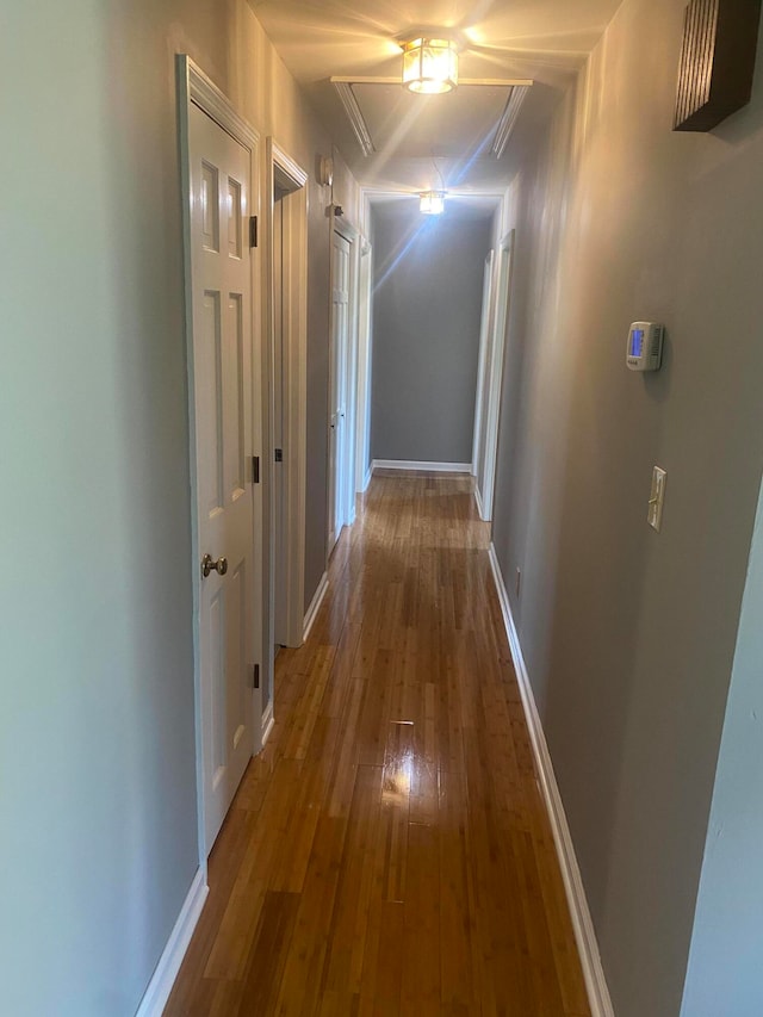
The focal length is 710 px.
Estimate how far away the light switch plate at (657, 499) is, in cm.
141.7
